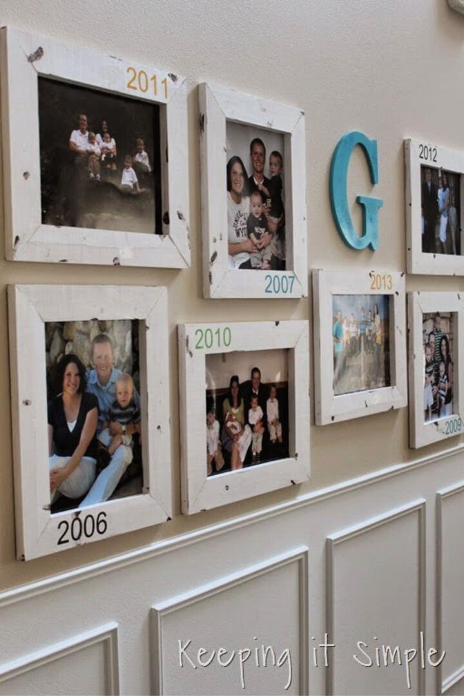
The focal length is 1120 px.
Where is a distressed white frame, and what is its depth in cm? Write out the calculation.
Pixel: (35, 410)
Endpoints: (75, 546), (89, 287)
Apparent span = √((89 − 75)² + (546 − 287)²) = 259 px
Real span ≈ 36.4 cm
Distance = focal length × real span ÷ apparent span = 1120 × 36.4 ÷ 259 = 157.4 cm
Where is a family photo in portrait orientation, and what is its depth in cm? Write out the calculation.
Pixel: (254, 198)
Endpoints: (252, 127), (259, 268)
Apparent span = √((259 − 252)² + (268 − 127)²) = 141 px
Real span ≈ 23.4 cm
Distance = focal length × real span ÷ apparent span = 1120 × 23.4 ÷ 141 = 185.9 cm
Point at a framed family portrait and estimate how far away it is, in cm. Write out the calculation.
Pixel: (87, 412)
Endpoints: (81, 544), (92, 285)
Apparent span = √((92 − 81)² + (544 − 285)²) = 259 px
Real span ≈ 37.3 cm
Distance = focal length × real span ÷ apparent span = 1120 × 37.3 ÷ 259 = 161.3 cm
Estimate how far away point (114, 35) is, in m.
1.645
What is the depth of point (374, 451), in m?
2.186
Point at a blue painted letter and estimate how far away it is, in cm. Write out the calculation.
Pixel: (362, 200)
Endpoints: (350, 132), (359, 249)
Apparent span = √((359 − 350)² + (249 − 132)²) = 117 px
Real span ≈ 21.6 cm
Distance = focal length × real span ÷ apparent span = 1120 × 21.6 ÷ 117 = 206.8 cm
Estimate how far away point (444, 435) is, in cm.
237.4
